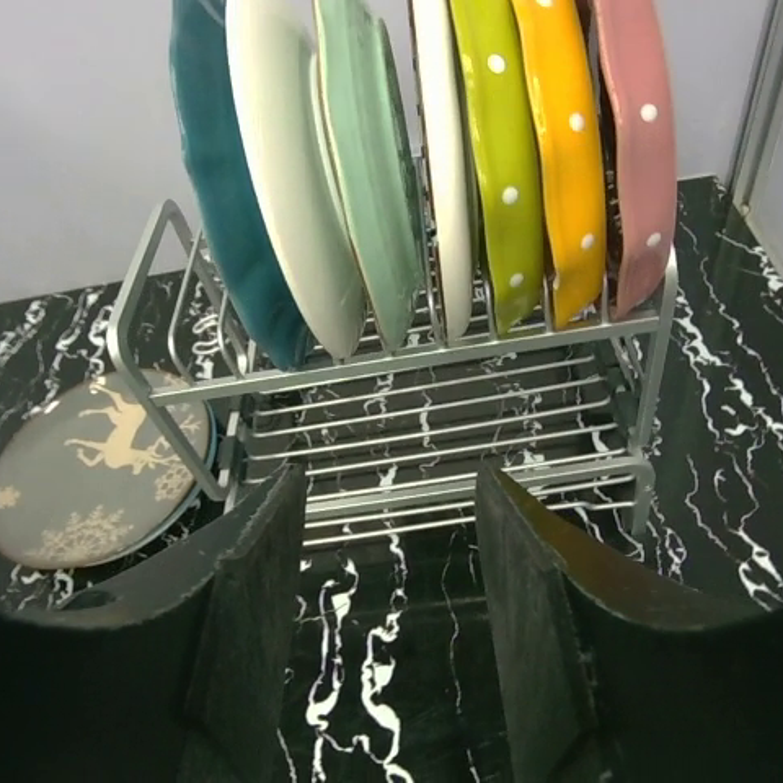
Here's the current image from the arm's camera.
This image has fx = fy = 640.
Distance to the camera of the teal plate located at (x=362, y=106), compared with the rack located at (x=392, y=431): closer.
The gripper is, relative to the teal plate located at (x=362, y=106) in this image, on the right.
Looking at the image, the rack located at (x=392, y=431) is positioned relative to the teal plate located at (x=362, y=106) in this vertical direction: down.
